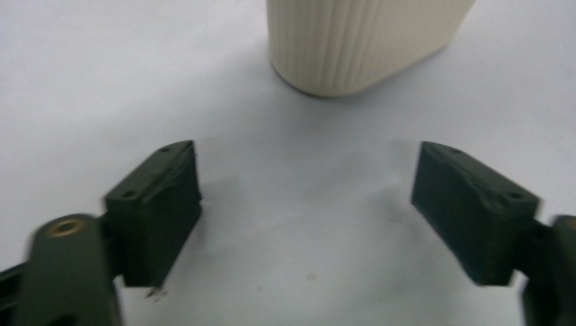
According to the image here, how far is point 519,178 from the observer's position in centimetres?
11.7

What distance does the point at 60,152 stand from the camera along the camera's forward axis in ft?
0.388

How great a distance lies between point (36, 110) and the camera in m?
0.126

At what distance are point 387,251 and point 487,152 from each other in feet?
0.202

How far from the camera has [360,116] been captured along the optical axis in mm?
128

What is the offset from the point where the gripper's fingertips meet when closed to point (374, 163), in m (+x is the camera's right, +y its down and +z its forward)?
(0.025, -0.002, 0.007)

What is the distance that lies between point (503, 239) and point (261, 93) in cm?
10.2

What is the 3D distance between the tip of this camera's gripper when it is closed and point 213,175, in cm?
3.9

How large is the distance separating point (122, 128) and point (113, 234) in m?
0.071

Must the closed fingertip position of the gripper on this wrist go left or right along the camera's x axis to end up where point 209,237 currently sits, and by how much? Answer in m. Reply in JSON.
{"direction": "left", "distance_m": 0.038}

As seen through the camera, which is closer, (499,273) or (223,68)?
(499,273)

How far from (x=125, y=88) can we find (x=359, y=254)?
121 millimetres

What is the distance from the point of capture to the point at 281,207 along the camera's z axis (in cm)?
11.0

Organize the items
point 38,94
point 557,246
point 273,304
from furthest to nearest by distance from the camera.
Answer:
1. point 38,94
2. point 273,304
3. point 557,246

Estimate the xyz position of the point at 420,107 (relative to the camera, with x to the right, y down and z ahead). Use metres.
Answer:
(0.058, -0.024, 0.130)

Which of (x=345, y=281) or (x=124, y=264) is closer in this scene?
(x=124, y=264)

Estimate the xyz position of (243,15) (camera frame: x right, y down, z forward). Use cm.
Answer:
(-2.3, -7.6, 15.2)

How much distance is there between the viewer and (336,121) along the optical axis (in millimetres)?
126

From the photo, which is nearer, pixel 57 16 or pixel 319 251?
pixel 319 251

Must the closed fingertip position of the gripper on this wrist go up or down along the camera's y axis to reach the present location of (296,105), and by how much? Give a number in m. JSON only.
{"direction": "up", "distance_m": 0.027}

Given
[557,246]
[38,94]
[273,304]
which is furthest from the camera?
[38,94]

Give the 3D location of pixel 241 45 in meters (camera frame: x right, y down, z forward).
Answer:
(-0.023, -0.057, 0.143)

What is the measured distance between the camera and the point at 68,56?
0.456 feet

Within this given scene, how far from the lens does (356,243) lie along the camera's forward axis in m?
0.105

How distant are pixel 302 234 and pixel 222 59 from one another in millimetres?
90

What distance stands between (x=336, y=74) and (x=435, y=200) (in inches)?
2.41

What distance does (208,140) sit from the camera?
0.121 metres
